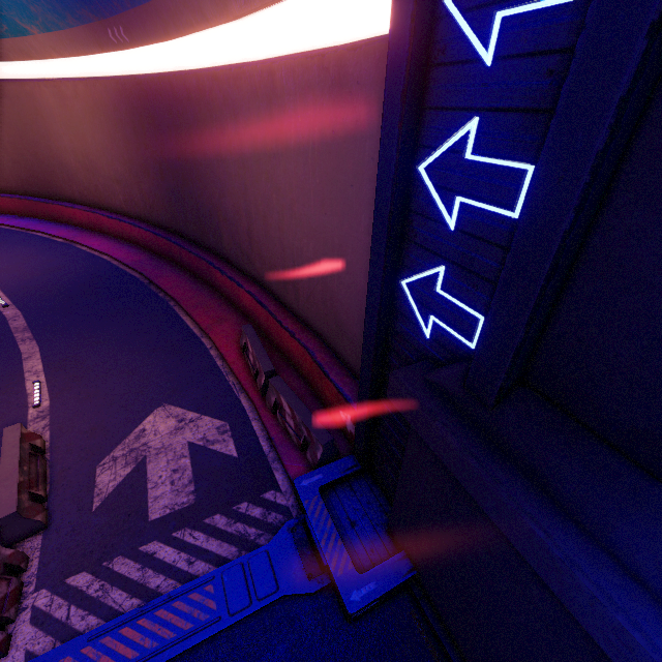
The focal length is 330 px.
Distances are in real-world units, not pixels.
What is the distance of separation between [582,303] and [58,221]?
2894 centimetres

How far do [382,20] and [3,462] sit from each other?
10633mm

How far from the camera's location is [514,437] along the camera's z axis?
3.21m

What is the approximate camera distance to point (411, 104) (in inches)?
140

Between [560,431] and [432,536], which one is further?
[432,536]

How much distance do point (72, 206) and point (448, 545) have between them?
2634 cm

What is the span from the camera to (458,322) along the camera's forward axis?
3.86 meters

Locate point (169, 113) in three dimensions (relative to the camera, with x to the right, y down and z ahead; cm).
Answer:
(-612, -823, 1251)

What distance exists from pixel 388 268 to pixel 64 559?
7.78 metres

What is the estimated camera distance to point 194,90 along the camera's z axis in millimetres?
10633

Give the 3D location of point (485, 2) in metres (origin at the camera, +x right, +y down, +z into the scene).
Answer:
(1.28, -2.71, 2.74)

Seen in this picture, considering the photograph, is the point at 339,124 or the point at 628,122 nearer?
the point at 628,122

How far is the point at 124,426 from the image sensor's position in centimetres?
858

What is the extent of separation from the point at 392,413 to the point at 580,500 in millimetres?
3236

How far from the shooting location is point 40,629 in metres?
5.29

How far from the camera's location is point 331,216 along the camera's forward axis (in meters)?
7.11

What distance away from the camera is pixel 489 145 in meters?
3.00

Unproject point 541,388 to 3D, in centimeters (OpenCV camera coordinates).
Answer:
(202, 55, 317)

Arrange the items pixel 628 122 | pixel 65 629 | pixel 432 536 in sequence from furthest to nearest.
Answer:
pixel 65 629, pixel 432 536, pixel 628 122

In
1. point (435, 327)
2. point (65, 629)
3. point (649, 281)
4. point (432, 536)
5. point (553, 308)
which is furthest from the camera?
point (65, 629)

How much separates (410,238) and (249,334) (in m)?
7.09

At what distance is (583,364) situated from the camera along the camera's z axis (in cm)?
277

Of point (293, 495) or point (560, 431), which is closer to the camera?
point (560, 431)
